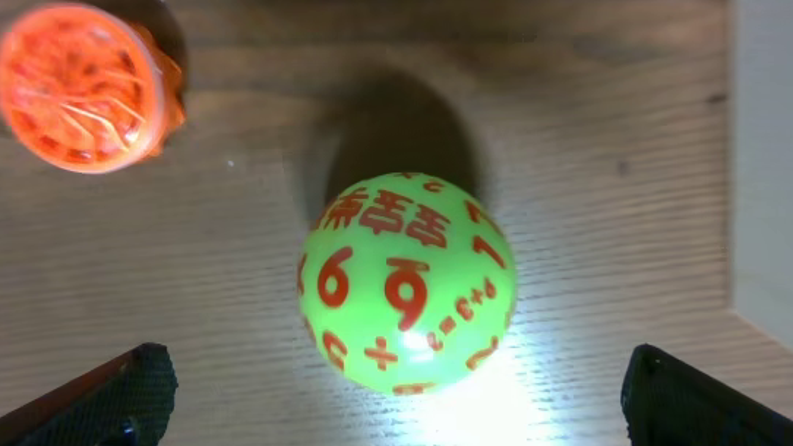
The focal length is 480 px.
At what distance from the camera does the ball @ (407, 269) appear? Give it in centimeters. 11.6 cm
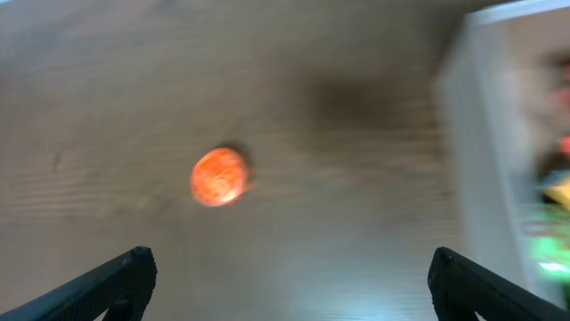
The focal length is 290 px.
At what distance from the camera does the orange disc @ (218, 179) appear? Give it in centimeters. 27.8 cm
